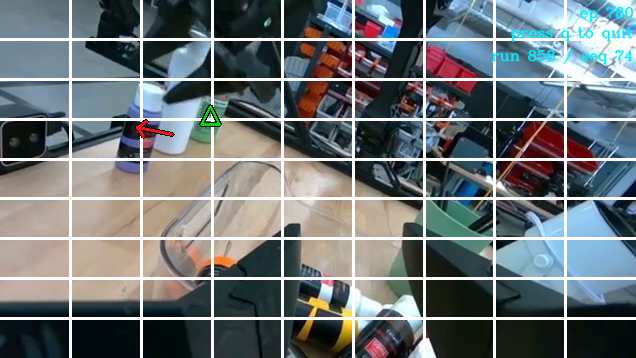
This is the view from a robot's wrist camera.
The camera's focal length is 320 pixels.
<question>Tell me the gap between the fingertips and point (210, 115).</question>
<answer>Something like 44.5 cm.</answer>
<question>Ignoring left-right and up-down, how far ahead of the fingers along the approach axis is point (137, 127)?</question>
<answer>24.5 cm more.</answer>
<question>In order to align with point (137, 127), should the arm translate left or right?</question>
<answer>Point (137, 127)? left.</answer>
